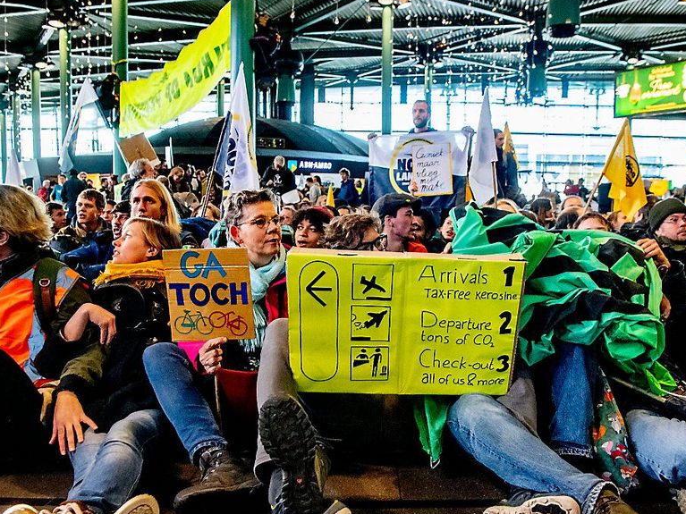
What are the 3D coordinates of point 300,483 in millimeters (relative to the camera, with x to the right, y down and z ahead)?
(-131, 710, 2204)

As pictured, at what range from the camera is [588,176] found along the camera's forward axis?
32670mm

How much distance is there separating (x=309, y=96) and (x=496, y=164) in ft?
83.8

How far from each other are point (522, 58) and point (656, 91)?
6.95 meters

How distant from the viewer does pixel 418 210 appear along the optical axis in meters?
4.38

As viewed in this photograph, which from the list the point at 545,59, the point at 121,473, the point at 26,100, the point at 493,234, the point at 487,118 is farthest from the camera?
the point at 26,100

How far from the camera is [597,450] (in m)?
2.54

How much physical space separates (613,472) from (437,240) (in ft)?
9.08

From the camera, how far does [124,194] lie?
6344 mm

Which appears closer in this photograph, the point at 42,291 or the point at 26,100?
the point at 42,291

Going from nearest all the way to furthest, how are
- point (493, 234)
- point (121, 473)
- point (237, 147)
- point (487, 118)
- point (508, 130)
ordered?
point (121, 473) < point (493, 234) < point (237, 147) < point (487, 118) < point (508, 130)

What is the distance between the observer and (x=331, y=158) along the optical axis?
24221 millimetres

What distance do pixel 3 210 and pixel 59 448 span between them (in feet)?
3.26

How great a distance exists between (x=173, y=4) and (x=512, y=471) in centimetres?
2012

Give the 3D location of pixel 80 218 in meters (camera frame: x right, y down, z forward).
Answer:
(-2.05, -0.30, 5.60)

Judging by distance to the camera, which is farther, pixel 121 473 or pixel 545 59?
pixel 545 59

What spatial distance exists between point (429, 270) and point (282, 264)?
2.73 ft

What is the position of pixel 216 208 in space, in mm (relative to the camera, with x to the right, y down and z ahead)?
(-1184, -455, 6661)

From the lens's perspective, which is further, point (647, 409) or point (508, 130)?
point (508, 130)

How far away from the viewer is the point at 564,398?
2.55 meters

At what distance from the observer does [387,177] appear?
7045 mm

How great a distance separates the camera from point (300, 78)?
101 feet

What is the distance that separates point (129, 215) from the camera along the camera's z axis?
4542 millimetres
